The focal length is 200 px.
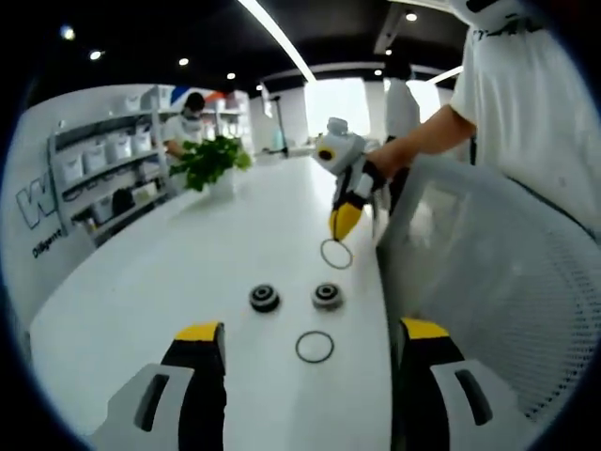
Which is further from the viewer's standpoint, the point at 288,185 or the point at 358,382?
the point at 288,185

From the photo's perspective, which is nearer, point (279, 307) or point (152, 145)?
point (279, 307)

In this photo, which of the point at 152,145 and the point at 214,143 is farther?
the point at 152,145

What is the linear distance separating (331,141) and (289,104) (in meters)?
5.41

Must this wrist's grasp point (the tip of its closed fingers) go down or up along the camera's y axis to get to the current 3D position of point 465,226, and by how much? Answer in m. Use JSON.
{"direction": "up", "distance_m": 0.063}

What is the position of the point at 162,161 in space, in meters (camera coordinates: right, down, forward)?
(-1.730, -0.839, 1.840)

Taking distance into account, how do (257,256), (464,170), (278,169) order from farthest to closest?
(278,169) > (257,256) > (464,170)

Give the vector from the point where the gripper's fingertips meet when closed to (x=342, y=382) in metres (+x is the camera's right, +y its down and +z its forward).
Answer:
(0.032, 0.093, 0.040)

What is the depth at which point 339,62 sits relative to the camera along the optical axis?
3.17 meters

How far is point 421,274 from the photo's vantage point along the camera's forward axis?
0.760ft

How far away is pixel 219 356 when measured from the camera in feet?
0.26

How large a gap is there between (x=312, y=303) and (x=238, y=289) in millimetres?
126

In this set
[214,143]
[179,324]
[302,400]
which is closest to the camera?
[302,400]

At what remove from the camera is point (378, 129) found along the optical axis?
14.693 feet

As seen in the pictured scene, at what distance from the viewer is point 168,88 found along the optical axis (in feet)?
6.31

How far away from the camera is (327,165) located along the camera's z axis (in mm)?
310

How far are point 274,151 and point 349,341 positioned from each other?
2.14 metres

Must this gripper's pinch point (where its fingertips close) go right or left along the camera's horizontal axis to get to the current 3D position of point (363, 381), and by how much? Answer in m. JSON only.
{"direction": "right", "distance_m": 0.054}

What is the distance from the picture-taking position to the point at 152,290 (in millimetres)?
309

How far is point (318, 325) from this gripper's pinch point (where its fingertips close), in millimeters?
128

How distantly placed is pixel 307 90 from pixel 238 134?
88.23 inches

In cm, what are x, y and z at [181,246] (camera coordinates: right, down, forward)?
(-34.3, 4.3, 47.1)

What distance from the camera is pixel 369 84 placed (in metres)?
3.99

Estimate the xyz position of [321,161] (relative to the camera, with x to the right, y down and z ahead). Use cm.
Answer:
(2.4, -11.2, 30.6)

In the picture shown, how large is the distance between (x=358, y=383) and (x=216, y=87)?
15.857 feet

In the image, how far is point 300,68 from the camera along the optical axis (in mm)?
3123

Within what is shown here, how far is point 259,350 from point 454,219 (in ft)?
0.93
